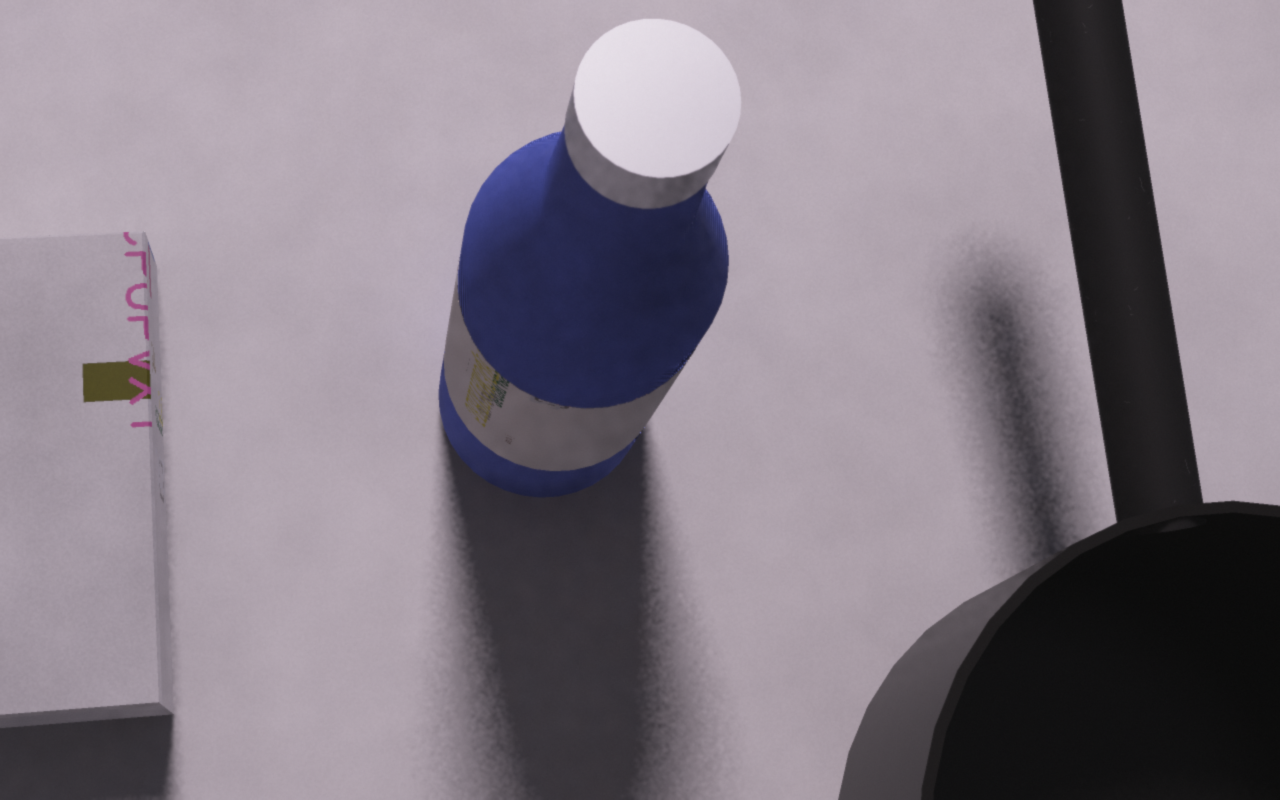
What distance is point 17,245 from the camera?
1.718 feet

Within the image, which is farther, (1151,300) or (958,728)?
(958,728)

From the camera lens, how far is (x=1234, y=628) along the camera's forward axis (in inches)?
22.75

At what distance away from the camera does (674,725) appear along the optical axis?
0.553 m

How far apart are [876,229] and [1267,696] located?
18.0 centimetres

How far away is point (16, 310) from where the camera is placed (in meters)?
0.520

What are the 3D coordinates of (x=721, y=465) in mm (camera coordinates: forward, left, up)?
(572, -24, -19)

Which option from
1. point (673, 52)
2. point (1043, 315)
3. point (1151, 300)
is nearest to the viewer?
point (673, 52)

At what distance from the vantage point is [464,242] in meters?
0.431

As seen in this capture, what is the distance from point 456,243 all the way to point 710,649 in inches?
5.52

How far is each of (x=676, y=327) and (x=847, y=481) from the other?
168mm

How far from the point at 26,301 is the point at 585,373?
0.180 metres

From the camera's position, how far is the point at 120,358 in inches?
20.50

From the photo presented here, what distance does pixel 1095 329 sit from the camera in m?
0.495

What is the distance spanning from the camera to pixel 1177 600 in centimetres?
57.7

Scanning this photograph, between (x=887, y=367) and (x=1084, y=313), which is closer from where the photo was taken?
(x=1084, y=313)

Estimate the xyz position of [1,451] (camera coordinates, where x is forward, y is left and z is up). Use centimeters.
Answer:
(51.1, 16.7, -1.3)

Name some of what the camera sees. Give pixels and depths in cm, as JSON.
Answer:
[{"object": "bottle", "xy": [591, 266], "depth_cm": 39.4}]
